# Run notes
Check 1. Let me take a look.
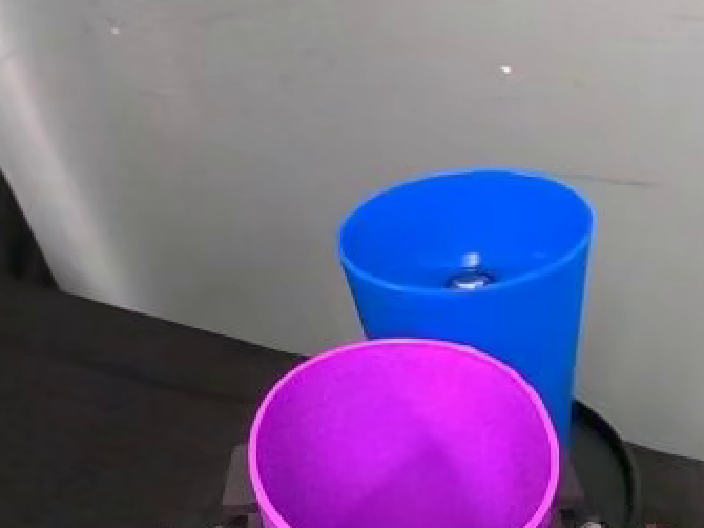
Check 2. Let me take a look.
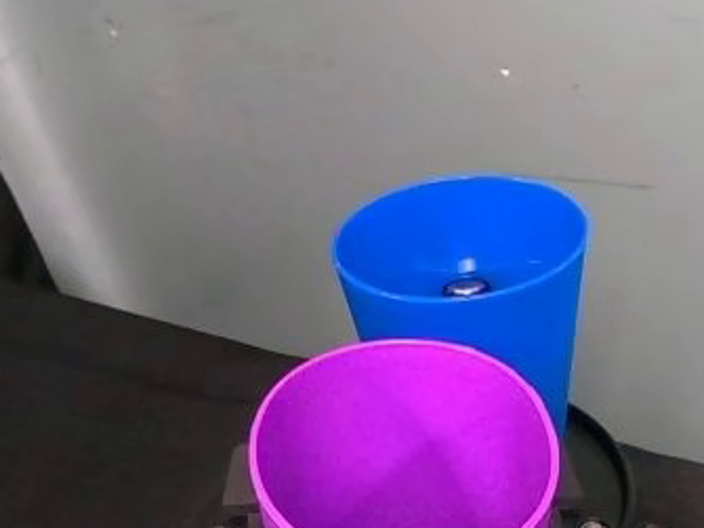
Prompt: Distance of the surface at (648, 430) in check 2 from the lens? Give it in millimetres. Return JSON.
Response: {"result_mm": 781}

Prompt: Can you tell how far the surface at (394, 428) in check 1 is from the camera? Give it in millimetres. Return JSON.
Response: {"result_mm": 162}

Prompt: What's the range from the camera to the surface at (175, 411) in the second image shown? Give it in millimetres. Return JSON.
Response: {"result_mm": 436}

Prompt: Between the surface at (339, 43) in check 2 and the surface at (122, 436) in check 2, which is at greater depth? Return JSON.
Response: {"result": "surface at (339, 43) in check 2"}

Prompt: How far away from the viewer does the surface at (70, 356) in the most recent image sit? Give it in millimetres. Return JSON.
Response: {"result_mm": 490}

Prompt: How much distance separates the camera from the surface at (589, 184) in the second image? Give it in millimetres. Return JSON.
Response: {"result_mm": 649}

